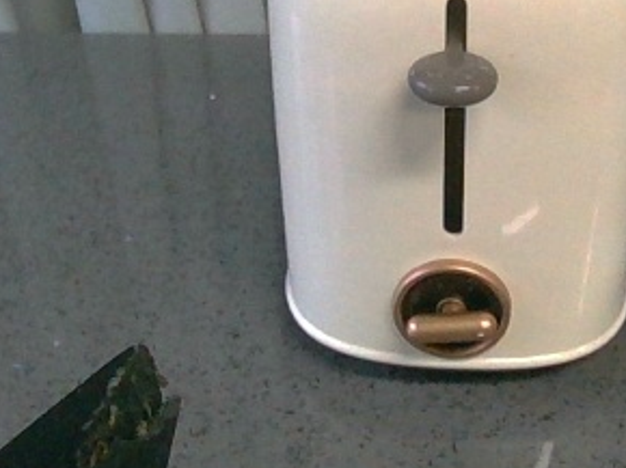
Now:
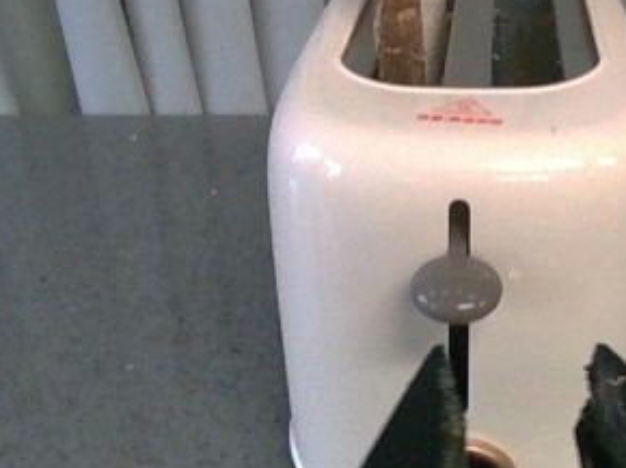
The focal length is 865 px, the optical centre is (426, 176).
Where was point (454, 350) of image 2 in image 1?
[449, 157]
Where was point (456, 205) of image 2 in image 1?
[454, 2]
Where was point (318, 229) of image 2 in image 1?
[317, 37]
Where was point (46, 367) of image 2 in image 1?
[44, 238]
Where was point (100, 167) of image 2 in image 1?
[99, 75]
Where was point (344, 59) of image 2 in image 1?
out of view
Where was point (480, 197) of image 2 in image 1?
out of view
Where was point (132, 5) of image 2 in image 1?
out of view
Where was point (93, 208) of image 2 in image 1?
[93, 108]
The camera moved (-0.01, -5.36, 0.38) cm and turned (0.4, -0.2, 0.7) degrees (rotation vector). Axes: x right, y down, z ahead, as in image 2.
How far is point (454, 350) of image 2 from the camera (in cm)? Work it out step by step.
Same point in image 1: (449, 157)
Lens distortion: small
With the camera's turn undone = (449, 157) rotated by (-0.4, 0.2, -0.7) degrees = (452, 163)
Disparity in y = 163 - 350 = -187 px
Pixels from centre = 163 - 176 = -13 px
Depth = (focal length * move down - pixels from centre * move ahead) / disparity = (865 * (-5.36) - (-13) * 0.38) / (-187) = (-4636.4 - (-4.94)) / (-187) = -4631.46 / (-187) = 24.8 cm
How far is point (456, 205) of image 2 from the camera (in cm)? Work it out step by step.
Same point in image 1: (454, 2)
Lens distortion: small
With the camera's turn undone = (454, 2) rotated by (-0.4, 0.2, -0.7) degrees = (455, 8)
Disparity in y = 8 - 205 = -197 px
Pixels from centre = 8 - 176 = -168 px
Depth = (focal length * move down - pixels from centre * move ahead) / disparity = (865 * (-5.36) - (-168) * 0.38) / (-197) = (-4636.4 - (-63.84)) / (-197) = -4572.56 / (-197) = 23.2 cm
